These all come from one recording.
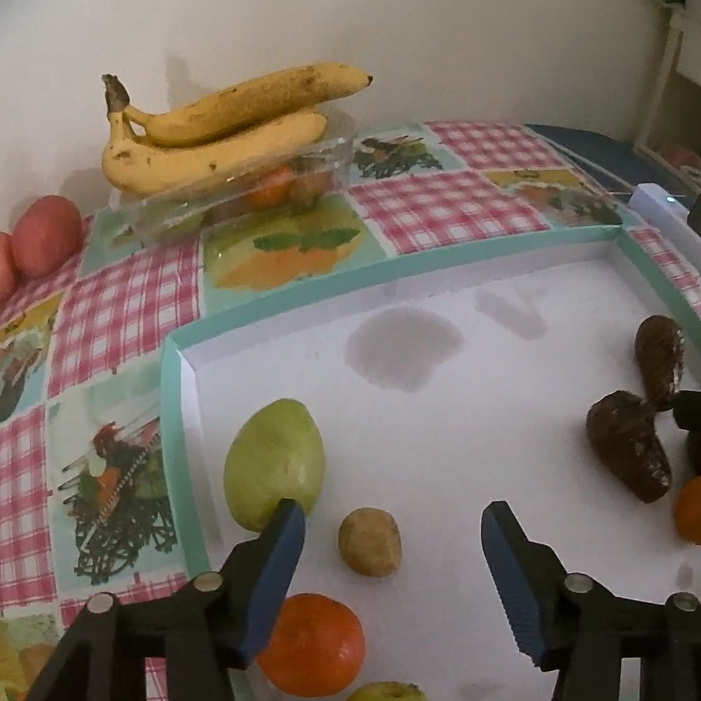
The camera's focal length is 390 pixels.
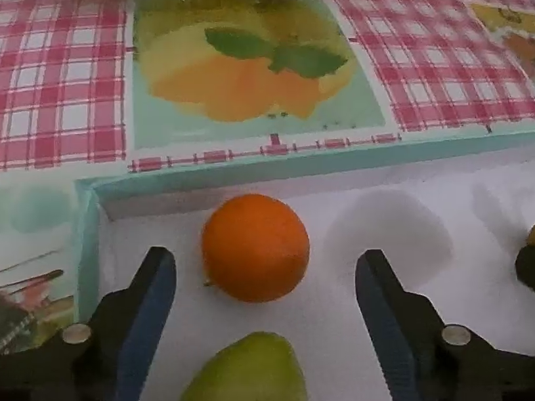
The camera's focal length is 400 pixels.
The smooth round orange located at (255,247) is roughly 3.5 centimetres across.
